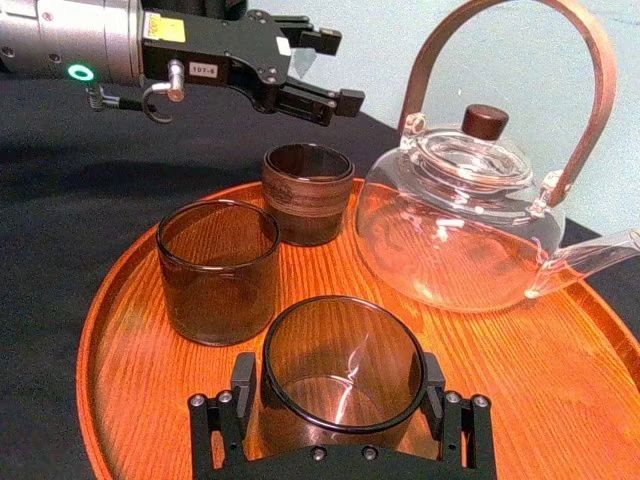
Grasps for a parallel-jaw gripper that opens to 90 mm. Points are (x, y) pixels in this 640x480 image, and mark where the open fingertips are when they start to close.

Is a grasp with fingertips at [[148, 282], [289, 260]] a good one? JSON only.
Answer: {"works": true}

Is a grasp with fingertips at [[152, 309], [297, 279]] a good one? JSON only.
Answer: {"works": true}

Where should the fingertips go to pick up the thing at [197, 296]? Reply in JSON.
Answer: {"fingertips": [[142, 276], [296, 263]]}

